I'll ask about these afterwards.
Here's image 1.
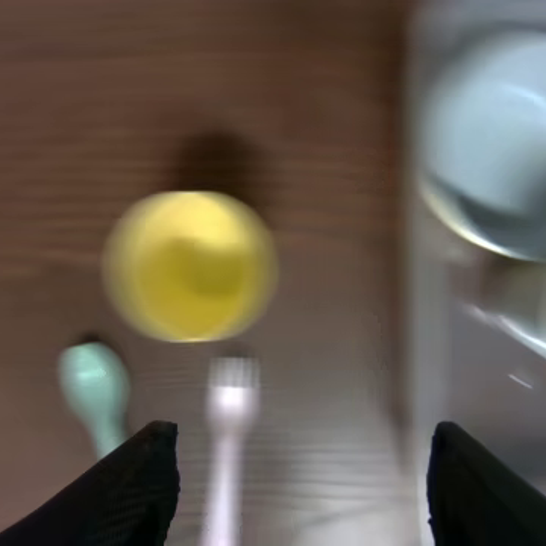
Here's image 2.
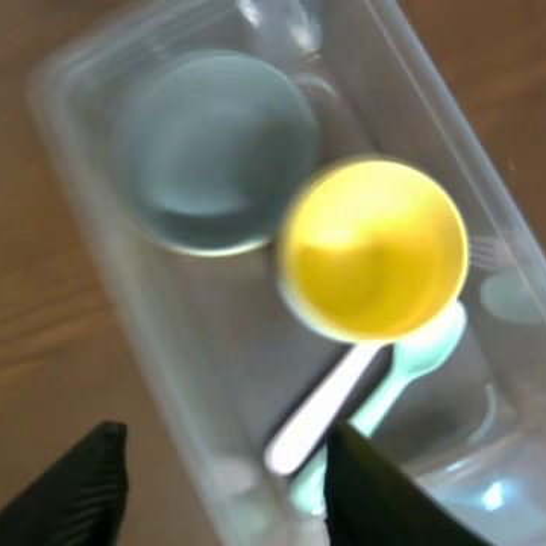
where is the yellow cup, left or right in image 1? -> left
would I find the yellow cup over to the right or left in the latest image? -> right
